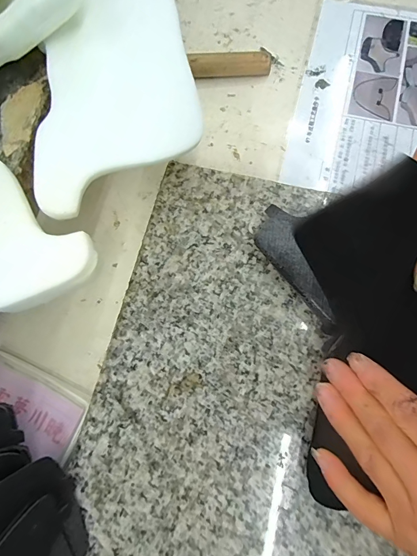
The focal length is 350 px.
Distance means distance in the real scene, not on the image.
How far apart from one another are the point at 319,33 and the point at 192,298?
0.299 metres

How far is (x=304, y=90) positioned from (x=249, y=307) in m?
0.224

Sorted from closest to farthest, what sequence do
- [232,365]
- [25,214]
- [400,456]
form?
[400,456], [25,214], [232,365]

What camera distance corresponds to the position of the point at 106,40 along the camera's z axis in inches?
10.43

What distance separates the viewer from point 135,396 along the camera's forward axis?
0.258 meters

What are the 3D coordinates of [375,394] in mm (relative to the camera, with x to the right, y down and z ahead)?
(98, 68, 206)

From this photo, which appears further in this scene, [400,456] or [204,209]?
[204,209]

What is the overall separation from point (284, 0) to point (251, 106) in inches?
5.38

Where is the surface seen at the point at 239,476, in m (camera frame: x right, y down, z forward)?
(0.021, 0.131, 0.242)

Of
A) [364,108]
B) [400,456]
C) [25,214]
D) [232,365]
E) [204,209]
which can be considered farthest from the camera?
[364,108]

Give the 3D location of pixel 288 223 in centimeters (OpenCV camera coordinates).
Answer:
(6.0, -4.1, 25.6)

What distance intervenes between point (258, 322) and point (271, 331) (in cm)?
1.1

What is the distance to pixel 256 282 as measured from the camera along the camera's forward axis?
0.882ft

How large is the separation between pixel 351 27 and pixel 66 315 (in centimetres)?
39.0

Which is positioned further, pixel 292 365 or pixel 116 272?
pixel 116 272

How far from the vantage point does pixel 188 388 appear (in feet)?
0.841

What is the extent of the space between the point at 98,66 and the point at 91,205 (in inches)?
4.51

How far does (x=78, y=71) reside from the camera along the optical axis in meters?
0.256

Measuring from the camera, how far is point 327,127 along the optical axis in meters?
0.314

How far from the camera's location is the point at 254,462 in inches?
9.56

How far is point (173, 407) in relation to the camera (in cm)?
25.4

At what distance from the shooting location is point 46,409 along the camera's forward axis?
0.268m

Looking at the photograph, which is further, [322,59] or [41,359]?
[322,59]
